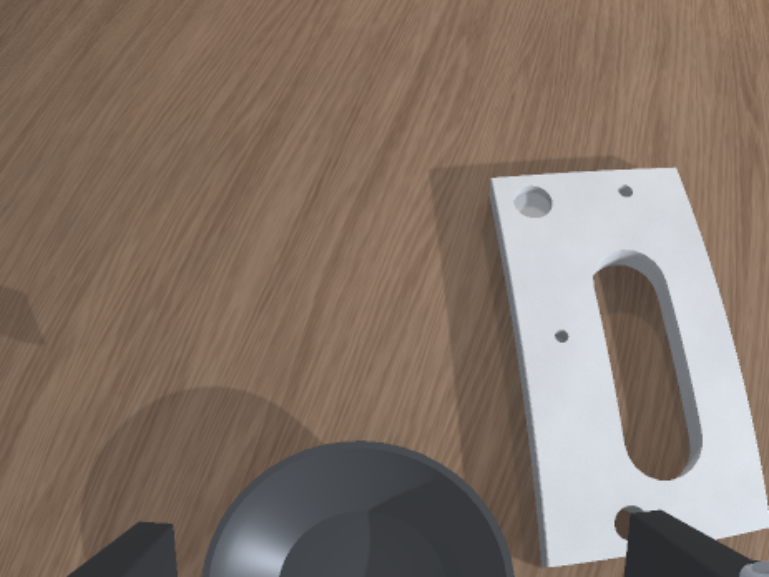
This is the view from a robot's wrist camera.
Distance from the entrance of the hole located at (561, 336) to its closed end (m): 0.008
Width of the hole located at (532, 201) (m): 0.019
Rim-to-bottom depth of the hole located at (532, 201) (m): 0.005
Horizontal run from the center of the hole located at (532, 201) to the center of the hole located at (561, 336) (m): 0.068
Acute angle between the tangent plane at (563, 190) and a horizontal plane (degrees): 0
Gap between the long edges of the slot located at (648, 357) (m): 0.036
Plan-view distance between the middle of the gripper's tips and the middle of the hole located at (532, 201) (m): 0.171
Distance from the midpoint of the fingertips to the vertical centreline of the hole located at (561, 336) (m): 0.112
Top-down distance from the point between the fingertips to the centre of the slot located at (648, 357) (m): 0.128
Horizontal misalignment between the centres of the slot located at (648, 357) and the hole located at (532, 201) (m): 0.090
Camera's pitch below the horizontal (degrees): 62
